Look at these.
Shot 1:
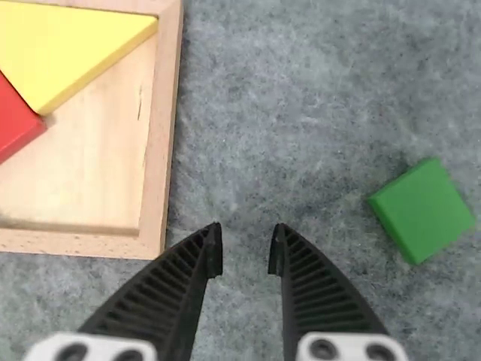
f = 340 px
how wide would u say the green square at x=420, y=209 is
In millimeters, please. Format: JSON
{"value_mm": 38}
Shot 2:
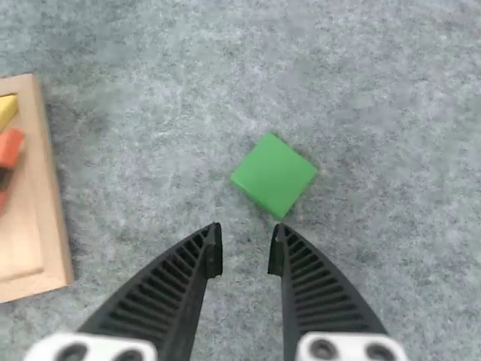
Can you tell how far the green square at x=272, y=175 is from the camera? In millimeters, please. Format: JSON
{"value_mm": 187}
